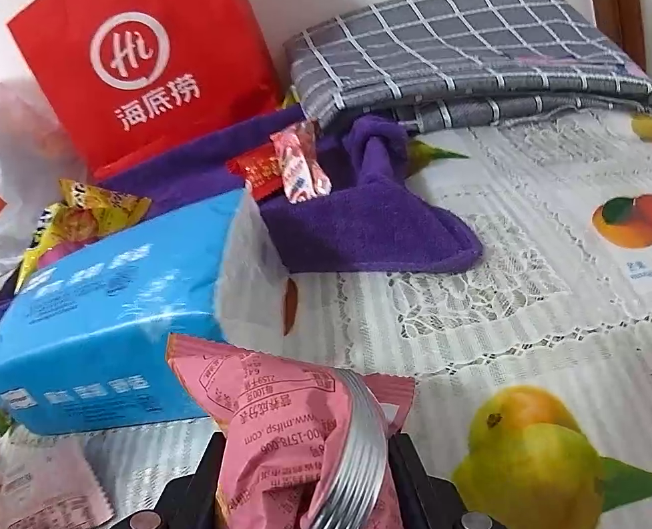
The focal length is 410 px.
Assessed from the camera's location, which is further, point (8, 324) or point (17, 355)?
point (8, 324)

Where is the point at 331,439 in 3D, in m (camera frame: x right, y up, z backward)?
(0.001, -0.035, -0.077)

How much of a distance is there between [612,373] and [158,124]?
0.429 meters

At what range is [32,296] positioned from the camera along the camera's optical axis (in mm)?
178

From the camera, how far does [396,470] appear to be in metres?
0.086

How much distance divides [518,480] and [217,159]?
36.9 centimetres

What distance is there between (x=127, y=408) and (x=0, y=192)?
0.391 metres

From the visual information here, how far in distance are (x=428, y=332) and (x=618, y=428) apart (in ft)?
0.286

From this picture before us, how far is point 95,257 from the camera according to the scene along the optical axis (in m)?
0.181

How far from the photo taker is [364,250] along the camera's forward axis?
203mm

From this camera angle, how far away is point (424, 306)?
17.7 centimetres

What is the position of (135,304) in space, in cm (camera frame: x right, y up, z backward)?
(-6.9, -1.3, -13.9)

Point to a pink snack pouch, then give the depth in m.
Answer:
(303, 466), 0.074 m

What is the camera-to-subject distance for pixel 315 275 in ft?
0.709

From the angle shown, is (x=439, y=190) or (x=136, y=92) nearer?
(x=439, y=190)

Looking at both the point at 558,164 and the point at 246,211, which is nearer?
the point at 246,211

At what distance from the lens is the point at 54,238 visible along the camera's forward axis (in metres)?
0.265

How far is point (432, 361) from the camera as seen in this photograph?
0.153 metres
